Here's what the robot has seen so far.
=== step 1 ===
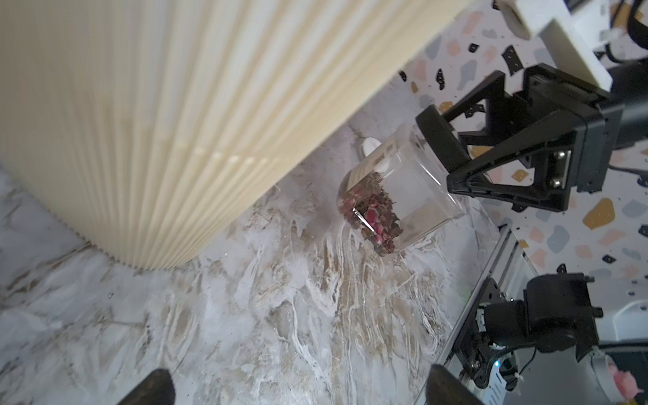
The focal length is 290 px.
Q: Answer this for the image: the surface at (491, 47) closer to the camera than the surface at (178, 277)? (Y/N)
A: N
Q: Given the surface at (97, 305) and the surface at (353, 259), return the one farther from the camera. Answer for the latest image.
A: The surface at (353, 259)
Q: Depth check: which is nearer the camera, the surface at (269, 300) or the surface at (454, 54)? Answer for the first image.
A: The surface at (269, 300)
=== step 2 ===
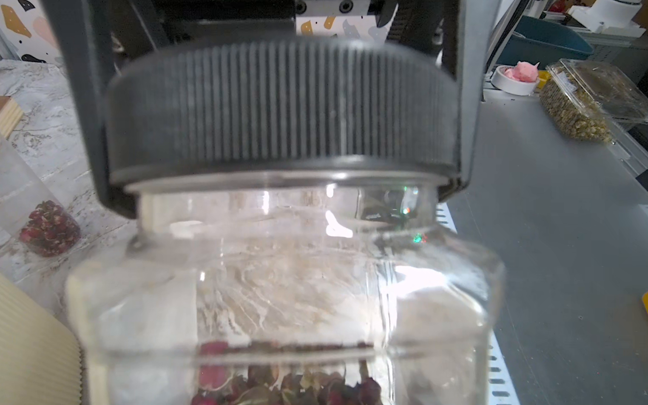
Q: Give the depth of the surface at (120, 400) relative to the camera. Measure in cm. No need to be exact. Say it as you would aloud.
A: Four centimetres
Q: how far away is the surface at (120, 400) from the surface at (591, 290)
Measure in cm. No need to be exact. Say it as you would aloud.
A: Fifty-four centimetres
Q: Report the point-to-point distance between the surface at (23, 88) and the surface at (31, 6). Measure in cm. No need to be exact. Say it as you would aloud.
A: Fifteen centimetres
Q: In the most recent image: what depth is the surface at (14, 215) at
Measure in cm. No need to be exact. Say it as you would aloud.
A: Twenty-six centimetres
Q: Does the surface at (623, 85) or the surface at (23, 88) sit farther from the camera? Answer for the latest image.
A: The surface at (623, 85)
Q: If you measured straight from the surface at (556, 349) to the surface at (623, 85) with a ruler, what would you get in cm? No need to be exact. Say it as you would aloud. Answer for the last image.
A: Sixty-one centimetres
